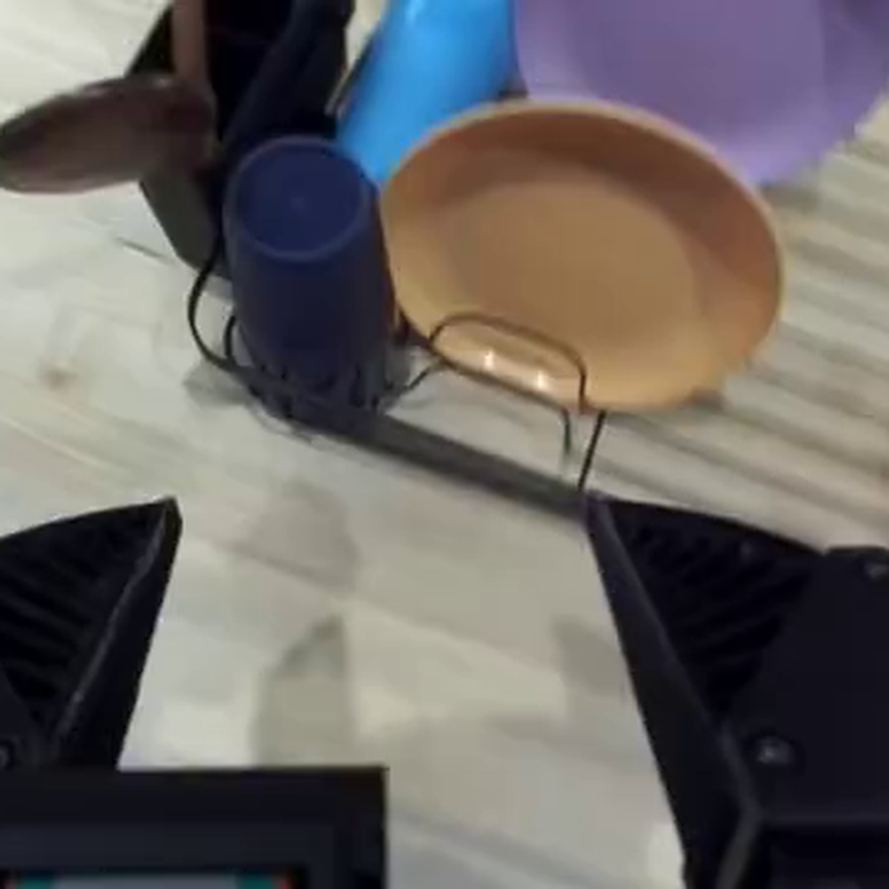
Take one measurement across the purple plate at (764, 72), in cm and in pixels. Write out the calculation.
Real size ≈ 16.6 cm
Edges: (529, 91), (887, 91)
Size in the image = 887 - 529 = 358 px
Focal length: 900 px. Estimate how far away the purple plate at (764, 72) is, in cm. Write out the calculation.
Depth = focal length × real size / size in the image = 900 × 16.6 / 358 = 41.7 cm
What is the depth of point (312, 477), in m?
0.456
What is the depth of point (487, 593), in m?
0.443
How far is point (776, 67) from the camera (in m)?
0.439
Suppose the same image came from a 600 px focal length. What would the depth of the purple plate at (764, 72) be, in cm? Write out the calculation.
Depth = focal length × real size / size in the image = 600 × 16.6 / 358 = 27.8 cm
